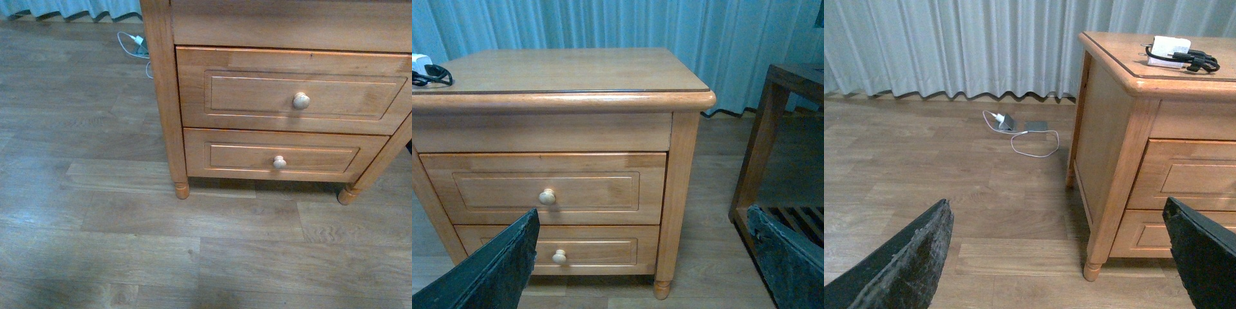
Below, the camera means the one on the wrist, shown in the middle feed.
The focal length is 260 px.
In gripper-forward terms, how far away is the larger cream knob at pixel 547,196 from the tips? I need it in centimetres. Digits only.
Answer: 23.8
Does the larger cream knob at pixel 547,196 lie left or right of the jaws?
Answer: left
